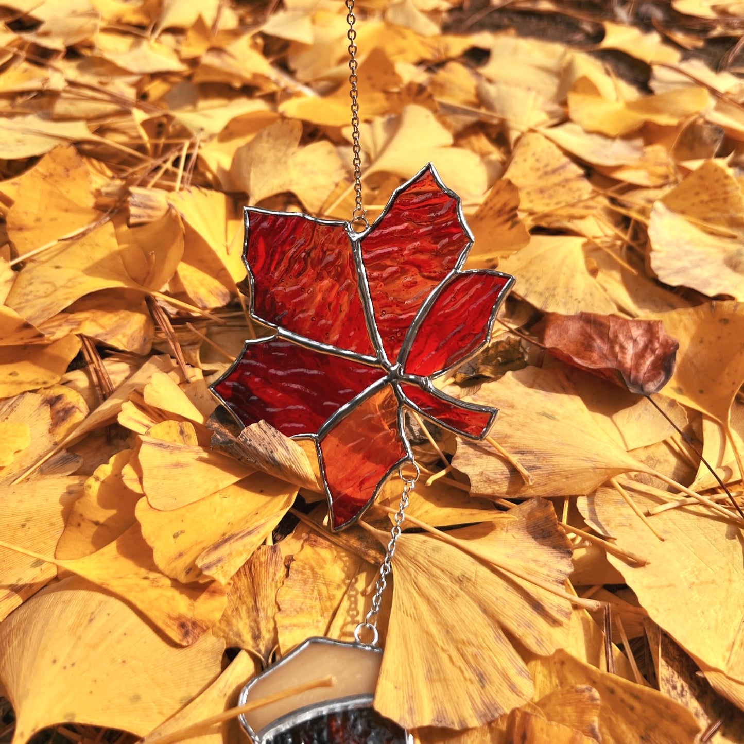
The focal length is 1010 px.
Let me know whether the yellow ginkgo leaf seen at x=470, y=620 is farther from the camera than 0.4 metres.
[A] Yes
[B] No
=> [B] No
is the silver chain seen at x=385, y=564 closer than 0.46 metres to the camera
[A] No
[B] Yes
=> [B] Yes
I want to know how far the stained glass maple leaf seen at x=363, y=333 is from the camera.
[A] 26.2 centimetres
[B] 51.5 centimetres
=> [A] 26.2 centimetres
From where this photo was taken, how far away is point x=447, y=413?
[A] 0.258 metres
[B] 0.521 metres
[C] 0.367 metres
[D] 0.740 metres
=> [A] 0.258 metres
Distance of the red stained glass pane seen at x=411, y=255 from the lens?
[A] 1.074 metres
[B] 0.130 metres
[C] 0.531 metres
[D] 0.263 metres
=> [D] 0.263 metres
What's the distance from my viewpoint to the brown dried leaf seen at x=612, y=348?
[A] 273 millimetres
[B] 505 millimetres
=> [A] 273 millimetres
